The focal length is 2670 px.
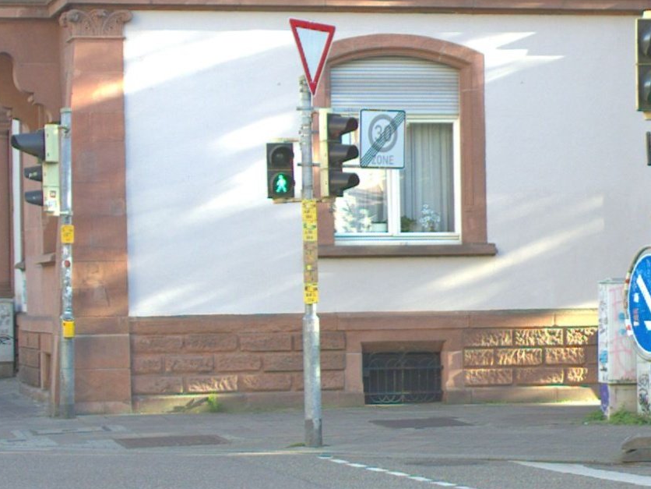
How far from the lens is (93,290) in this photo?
30.4 metres

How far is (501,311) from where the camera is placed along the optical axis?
3169 centimetres

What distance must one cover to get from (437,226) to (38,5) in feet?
17.9

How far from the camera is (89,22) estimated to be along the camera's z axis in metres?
31.2

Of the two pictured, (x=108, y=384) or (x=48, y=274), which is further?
(x=48, y=274)

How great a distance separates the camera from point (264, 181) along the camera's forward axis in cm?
3114

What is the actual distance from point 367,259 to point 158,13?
3.74m

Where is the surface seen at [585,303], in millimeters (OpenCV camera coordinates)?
(3121, 700, 31894)

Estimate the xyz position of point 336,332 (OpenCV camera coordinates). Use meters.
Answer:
(0.10, 0.85, 25.95)

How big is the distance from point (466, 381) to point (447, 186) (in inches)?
95.4

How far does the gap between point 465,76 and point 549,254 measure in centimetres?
234

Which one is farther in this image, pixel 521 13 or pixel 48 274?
pixel 48 274

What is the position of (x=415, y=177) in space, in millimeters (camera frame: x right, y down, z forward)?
(1069, -792, 31819)

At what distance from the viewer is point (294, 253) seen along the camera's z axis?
1229 inches

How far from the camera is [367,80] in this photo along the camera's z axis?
104ft

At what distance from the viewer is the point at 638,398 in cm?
2814

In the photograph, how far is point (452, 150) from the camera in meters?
32.2

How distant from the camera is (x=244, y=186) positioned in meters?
31.1

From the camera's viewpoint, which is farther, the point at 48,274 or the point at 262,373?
the point at 48,274

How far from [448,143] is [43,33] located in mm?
5044

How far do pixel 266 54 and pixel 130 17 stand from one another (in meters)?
1.65
